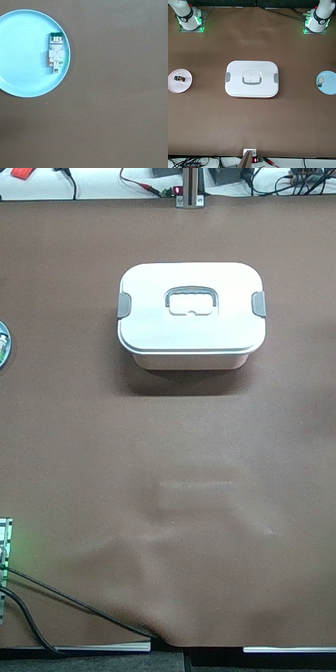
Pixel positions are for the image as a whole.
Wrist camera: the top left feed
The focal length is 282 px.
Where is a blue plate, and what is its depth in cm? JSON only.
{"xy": [14, 51], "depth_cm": 59.6}
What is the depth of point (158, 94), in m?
0.63
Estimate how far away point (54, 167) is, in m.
0.68
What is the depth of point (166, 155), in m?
0.67
